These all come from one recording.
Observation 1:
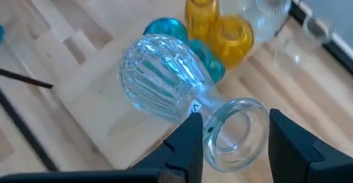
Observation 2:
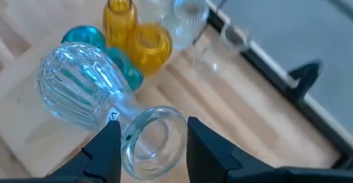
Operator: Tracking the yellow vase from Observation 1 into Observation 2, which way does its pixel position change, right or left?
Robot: left
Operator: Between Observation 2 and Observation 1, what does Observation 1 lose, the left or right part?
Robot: right
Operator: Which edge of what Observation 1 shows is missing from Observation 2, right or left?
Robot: left
